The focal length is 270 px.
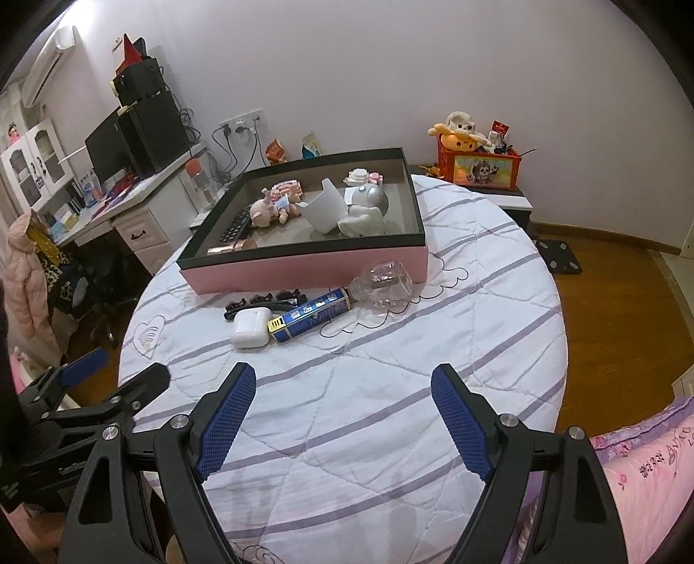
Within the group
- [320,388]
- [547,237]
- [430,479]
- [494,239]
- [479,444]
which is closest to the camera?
[479,444]

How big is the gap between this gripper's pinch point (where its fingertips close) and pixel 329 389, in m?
0.087

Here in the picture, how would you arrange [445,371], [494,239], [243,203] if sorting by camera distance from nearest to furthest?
[445,371]
[494,239]
[243,203]

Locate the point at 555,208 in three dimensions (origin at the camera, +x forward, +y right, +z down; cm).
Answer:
(109.4, 121.3, -50.9)

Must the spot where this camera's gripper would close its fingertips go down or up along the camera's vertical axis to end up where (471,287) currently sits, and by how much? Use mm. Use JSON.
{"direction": "up", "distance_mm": 47}

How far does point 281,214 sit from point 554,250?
148.7 cm

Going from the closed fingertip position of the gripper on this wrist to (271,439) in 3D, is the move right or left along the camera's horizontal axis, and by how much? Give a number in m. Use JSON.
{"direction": "left", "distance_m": 0.056}

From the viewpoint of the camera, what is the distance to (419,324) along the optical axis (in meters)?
0.229

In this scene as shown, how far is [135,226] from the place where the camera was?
878 millimetres

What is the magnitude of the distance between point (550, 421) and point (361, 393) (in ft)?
0.533

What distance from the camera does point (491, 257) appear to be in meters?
0.261

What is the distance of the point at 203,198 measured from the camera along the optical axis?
1066mm

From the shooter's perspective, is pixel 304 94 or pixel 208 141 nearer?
pixel 304 94

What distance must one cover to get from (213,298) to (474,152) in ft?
3.238

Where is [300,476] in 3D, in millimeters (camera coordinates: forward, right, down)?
(162, -30, 130)

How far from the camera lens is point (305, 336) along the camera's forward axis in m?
0.246

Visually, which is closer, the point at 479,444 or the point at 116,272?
the point at 479,444

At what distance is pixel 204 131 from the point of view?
1.056m

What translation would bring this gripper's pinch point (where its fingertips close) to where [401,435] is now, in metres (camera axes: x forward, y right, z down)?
(0.042, 0.042, 0.063)

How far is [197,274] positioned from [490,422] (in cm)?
31.5

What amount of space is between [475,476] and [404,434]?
64mm

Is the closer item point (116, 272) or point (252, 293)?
point (252, 293)

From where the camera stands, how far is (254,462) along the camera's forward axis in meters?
0.173

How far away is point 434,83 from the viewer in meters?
0.799

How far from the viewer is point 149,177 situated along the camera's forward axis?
90.3 centimetres

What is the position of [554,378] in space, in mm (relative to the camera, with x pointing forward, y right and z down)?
(167, 182, 68)

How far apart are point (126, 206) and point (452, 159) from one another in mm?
1313
